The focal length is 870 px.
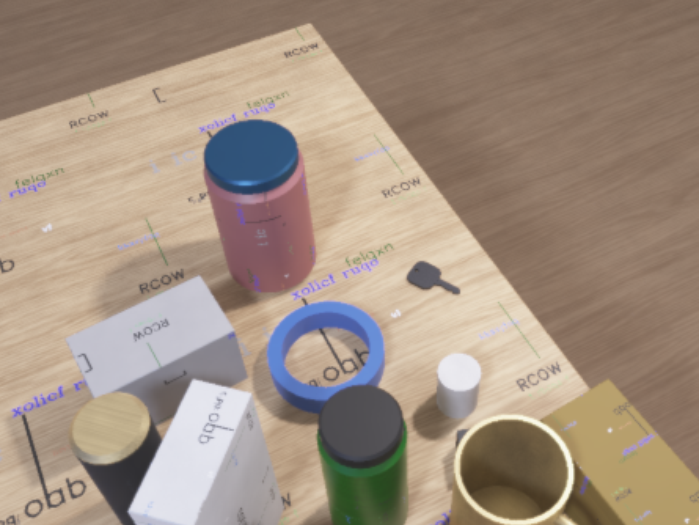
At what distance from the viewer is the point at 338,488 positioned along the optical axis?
58.3 centimetres

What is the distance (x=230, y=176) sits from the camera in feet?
2.319

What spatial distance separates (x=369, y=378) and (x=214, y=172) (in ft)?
0.696

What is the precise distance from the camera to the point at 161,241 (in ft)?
2.837

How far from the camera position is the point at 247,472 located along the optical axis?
0.572 m

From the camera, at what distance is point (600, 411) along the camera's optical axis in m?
0.632

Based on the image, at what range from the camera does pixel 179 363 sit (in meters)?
0.695

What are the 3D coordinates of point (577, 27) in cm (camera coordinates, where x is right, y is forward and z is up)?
(62.2, 232.1, 64.2)

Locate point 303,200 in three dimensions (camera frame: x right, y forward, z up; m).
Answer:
(-0.039, 0.753, 0.054)

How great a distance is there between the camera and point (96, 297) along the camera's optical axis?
0.826m

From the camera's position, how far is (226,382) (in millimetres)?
748

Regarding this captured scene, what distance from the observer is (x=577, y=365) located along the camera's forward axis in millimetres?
1662

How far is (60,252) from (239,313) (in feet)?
0.644

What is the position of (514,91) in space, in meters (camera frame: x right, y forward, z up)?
(0.419, 2.169, 0.433)
